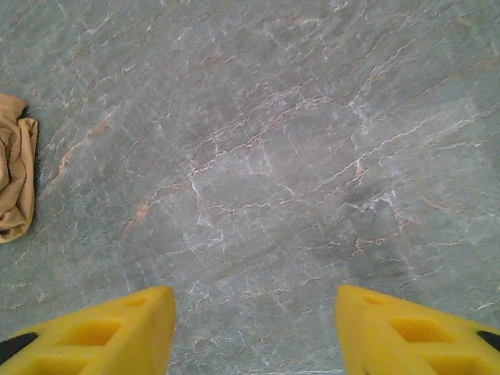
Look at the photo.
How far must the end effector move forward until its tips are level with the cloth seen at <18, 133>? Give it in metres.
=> About 0.242 metres.
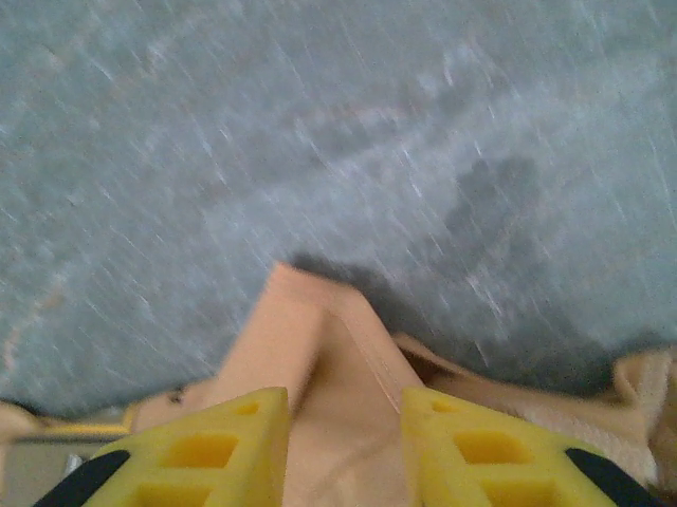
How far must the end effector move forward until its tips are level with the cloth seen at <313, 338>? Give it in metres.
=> About 0.070 metres.
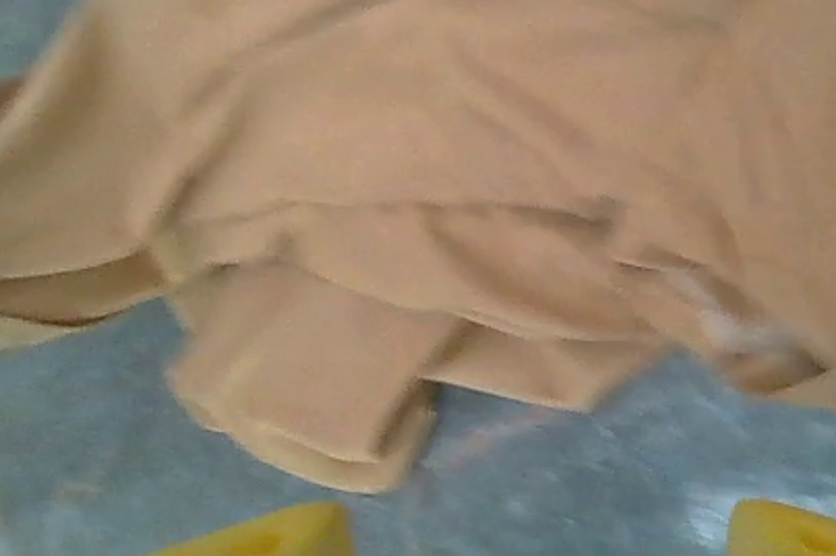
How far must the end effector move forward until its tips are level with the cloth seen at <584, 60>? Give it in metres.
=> About 0.127 metres.
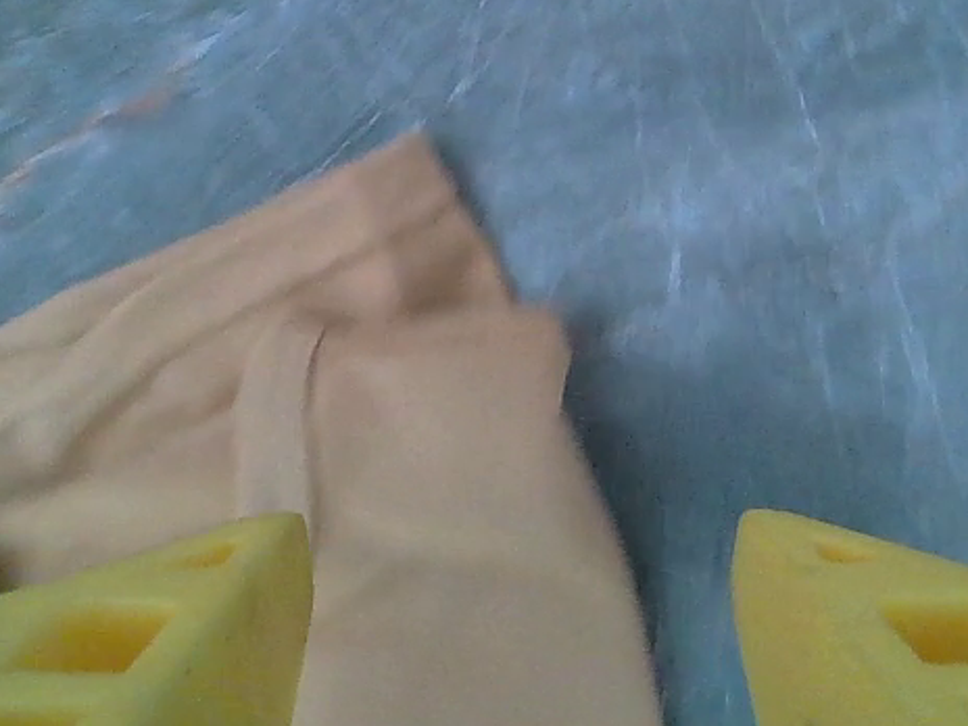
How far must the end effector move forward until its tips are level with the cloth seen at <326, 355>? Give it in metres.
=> About 0.056 metres.
